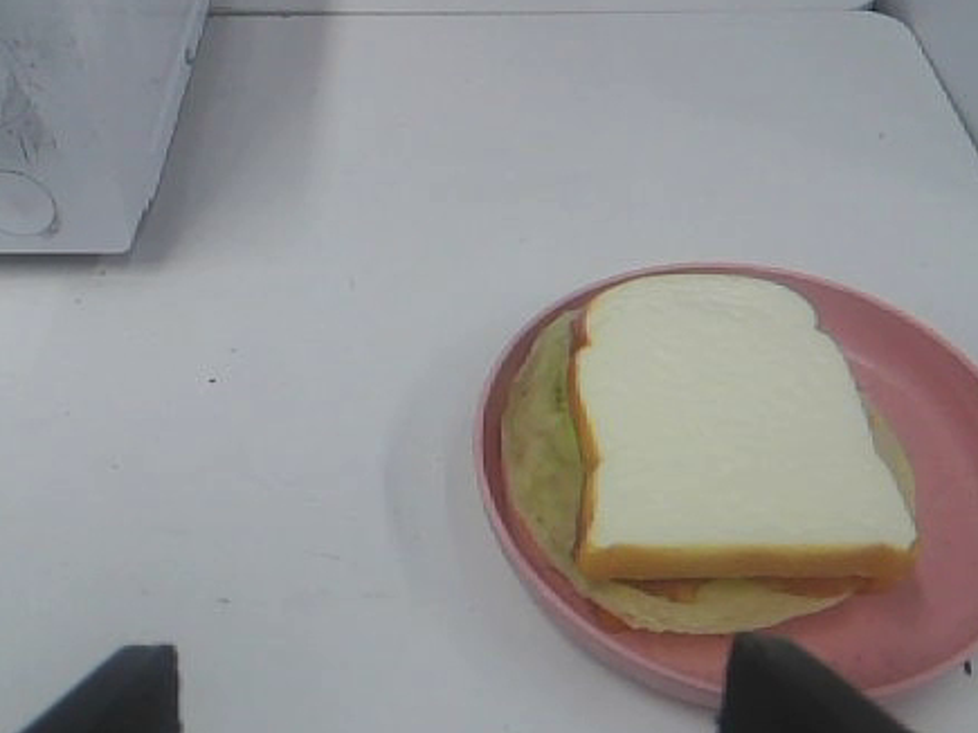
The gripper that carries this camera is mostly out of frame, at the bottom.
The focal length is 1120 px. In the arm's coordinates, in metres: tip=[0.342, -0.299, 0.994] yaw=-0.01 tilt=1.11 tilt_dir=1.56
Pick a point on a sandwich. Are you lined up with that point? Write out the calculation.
Sandwich: pixel (727, 439)
Spot straight below the gripper: below the picture
Offset right in the picture ≈ 0.104 m
Offset up in the picture ≈ 0.208 m
Picture right, in the arm's axes = (cos(yaw), sin(yaw)) = (cos(-0.01), sin(-0.01)) = (1.000, -0.010)
Picture up, in the arm's axes = (-sin(yaw), cos(yaw)) = (0.010, 1.000)
Move = offset right · picture right + offset up · picture up = 0.104 · (1.000, -0.010) + 0.208 · (0.010, 1.000) = (0.106, 0.207) m
Goal = tip + move = (0.342, -0.299) + (0.106, 0.207) = (0.448, -0.092) m
Distance to move = √(0.106² + 0.207²) = 0.233 m
Lined up (within 0.02 m)? 0.233 ≥ 0.02, so no
